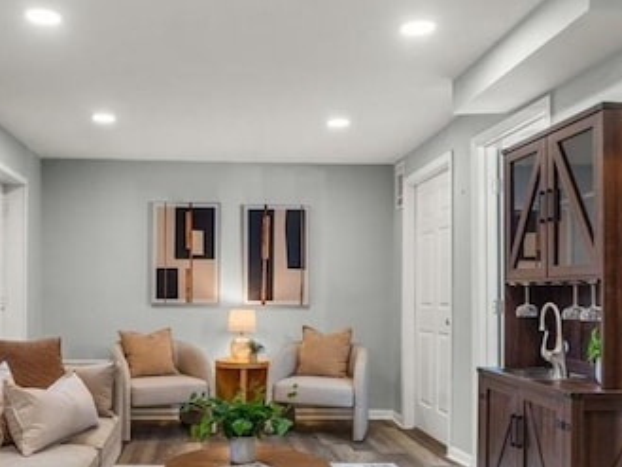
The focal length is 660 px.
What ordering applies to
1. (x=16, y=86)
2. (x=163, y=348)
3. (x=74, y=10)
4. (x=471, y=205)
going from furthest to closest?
1. (x=163, y=348)
2. (x=471, y=205)
3. (x=16, y=86)
4. (x=74, y=10)

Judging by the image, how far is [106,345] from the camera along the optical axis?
599 cm

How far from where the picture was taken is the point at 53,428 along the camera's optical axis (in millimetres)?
2747

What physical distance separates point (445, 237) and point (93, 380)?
3022 millimetres

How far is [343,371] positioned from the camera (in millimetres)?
5710

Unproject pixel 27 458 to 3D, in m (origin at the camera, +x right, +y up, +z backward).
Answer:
(-1.17, -0.93, -2.54)

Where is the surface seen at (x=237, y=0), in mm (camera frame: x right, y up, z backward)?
(-330, 987, -2979)

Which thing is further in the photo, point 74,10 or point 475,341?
point 475,341

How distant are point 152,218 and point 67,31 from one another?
3088mm

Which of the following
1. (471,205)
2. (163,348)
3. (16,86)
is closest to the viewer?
(16,86)

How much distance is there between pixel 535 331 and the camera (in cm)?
356

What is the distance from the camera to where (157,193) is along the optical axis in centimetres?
623

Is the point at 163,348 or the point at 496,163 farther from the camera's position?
the point at 163,348

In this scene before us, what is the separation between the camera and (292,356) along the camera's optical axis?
591cm

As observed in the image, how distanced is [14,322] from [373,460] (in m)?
3.10

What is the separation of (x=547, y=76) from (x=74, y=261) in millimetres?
4324

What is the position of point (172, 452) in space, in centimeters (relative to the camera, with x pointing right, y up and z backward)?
(-103, -163, -469)

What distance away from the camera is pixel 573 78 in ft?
11.6

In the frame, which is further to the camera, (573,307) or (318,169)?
(318,169)

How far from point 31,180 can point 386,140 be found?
3.06 meters

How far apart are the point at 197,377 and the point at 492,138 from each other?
3092 mm

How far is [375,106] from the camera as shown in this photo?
4.65 m

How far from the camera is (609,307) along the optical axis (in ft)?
8.86
